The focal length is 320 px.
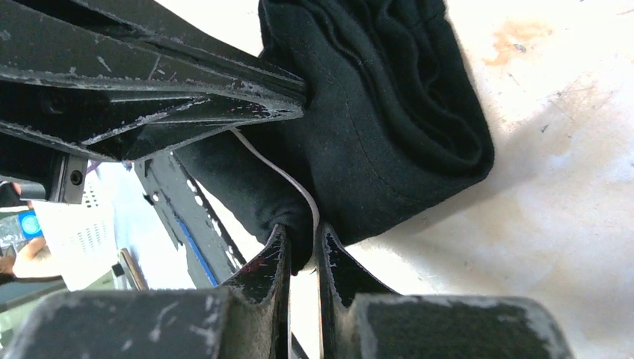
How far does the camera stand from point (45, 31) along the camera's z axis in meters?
0.075

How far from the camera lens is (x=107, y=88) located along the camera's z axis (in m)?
0.085

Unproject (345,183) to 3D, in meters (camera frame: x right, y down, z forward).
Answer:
(0.010, 0.001, 0.121)

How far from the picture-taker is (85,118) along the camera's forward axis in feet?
0.361

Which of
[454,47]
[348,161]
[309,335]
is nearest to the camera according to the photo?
[454,47]

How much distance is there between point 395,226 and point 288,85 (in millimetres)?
68

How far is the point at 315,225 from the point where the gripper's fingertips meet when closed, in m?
0.015

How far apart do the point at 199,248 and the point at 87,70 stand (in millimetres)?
255

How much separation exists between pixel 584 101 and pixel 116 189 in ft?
2.030

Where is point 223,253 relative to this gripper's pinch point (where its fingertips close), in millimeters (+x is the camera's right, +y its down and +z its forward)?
(-75, 40, 124)

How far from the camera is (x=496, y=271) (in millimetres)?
103

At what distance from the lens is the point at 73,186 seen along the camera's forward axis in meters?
0.122

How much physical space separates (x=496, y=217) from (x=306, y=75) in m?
0.081

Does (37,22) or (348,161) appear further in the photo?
(348,161)

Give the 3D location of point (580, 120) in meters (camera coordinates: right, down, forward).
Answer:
(0.064, -0.015, 0.077)

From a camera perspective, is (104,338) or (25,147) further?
(25,147)

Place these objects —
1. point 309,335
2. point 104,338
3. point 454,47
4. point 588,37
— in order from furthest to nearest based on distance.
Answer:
point 309,335 → point 454,47 → point 588,37 → point 104,338

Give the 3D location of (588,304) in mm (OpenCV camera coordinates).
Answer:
(74, 33, 87)

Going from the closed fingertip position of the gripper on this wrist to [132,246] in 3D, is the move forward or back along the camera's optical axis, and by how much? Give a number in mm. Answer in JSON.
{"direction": "forward", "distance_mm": 419}

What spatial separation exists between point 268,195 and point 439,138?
0.071m

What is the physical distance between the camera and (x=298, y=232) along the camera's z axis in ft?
0.426

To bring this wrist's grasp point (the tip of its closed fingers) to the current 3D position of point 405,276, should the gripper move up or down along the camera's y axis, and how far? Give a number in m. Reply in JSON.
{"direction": "down", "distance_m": 0.018}

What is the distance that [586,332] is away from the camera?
0.291 ft

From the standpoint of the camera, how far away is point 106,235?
26.15 inches

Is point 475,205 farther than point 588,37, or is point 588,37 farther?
point 475,205

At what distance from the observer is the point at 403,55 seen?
3.81 inches
